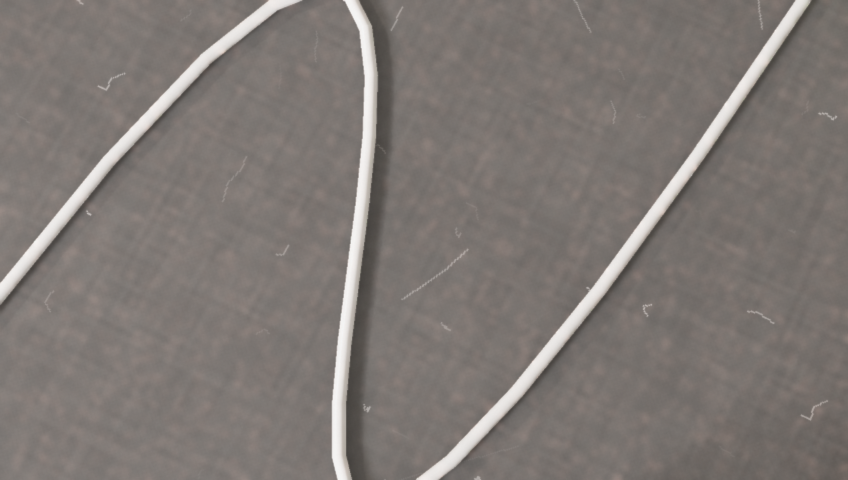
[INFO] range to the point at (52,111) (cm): 67.5
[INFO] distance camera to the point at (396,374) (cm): 64.4
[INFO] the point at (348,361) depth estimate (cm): 64.2
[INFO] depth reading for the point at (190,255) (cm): 65.8
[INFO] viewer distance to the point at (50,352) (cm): 64.5
